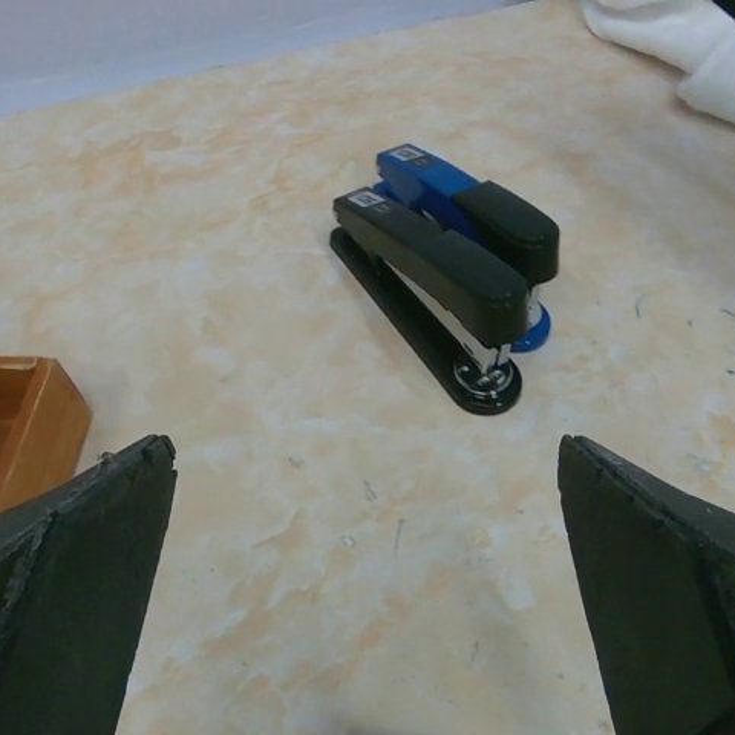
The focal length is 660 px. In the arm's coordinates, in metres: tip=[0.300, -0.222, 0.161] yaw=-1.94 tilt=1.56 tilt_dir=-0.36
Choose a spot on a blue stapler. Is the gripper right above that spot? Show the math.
Blue stapler: pixel (473, 207)
Going straight down, the gripper lands at: (373, 650)
Offset right in the image ~ 0.051 m
Offset up in the image ~ 0.190 m
Image right, in the arm's axes = (cos(yaw), sin(yaw)) = (cos(-1.94), sin(-1.94)) = (-0.361, -0.933)
Image up, in the arm's axes = (-sin(yaw), cos(yaw)) = (0.933, -0.361)
Move = offset right * image right + offset up * image up = 0.051 * (-0.361, -0.933) + 0.190 * (0.933, -0.361) = (0.159, -0.116) m
Goal = tip + move = (0.300, -0.222) + (0.159, -0.116) = (0.459, -0.338) m
Distance to move = sqrt(0.159**2 + (-0.116)**2) = 0.197 m
Lined up (within 0.02 m)? 0.197 >= 0.02, so no
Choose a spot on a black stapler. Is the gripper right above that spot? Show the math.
Black stapler: pixel (450, 294)
Going straight down, the gripper lands at: (373, 650)
Offset right in the image ~ 0.035 m
Offset up in the image ~ 0.136 m
Image right, in the arm's axes = (cos(yaw), sin(yaw)) = (cos(-1.94), sin(-1.94)) = (-0.361, -0.933)
Image up, in the arm's axes = (-sin(yaw), cos(yaw)) = (0.933, -0.361)
Move = offset right * image right + offset up * image up = 0.035 * (-0.361, -0.933) + 0.136 * (0.933, -0.361) = (0.114, -0.082) m
Goal = tip + move = (0.300, -0.222) + (0.114, -0.082) = (0.414, -0.304) m
Distance to move = sqrt(0.114**2 + (-0.082)**2) = 0.140 m
Lined up (within 0.02 m)? 0.140 >= 0.02, so no
